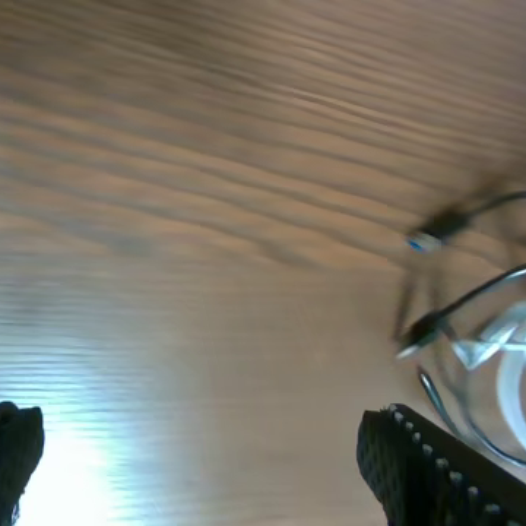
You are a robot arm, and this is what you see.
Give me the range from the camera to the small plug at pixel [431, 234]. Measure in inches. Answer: 11.8 inches
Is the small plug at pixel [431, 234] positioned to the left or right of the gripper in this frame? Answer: right
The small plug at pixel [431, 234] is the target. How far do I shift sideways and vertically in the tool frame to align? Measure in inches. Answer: right: 5.7 inches, down: 1.7 inches
